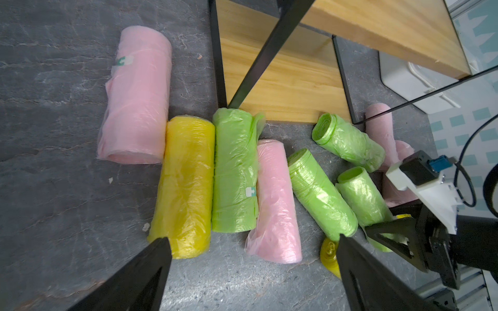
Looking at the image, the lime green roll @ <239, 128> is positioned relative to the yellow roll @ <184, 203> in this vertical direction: up.
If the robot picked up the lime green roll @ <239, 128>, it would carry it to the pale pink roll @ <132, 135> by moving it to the left in the frame.
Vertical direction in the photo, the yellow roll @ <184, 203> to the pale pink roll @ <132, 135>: up.
